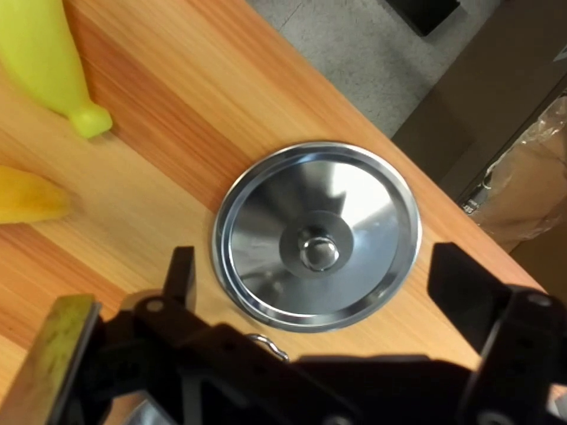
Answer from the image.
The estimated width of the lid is 10.1cm.
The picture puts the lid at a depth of 21.0cm.
